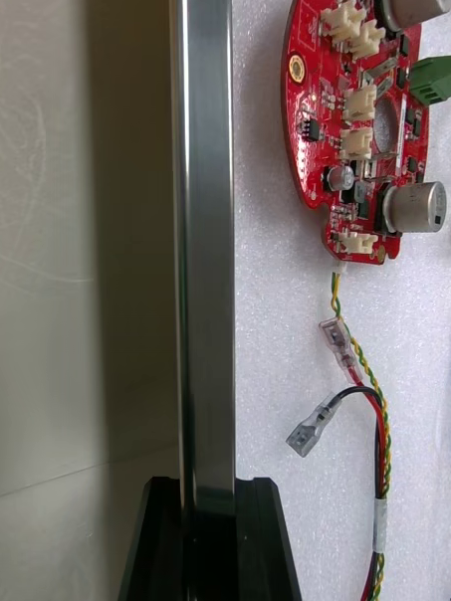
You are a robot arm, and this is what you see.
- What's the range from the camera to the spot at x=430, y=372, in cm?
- 20.7 centimeters.
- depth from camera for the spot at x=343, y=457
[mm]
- 175 millimeters.
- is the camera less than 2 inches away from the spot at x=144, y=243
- No.
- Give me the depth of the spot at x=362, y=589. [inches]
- 7.6 inches.
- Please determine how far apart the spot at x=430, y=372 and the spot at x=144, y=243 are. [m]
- 0.169 meters.
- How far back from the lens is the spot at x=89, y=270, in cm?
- 10.6 centimeters.
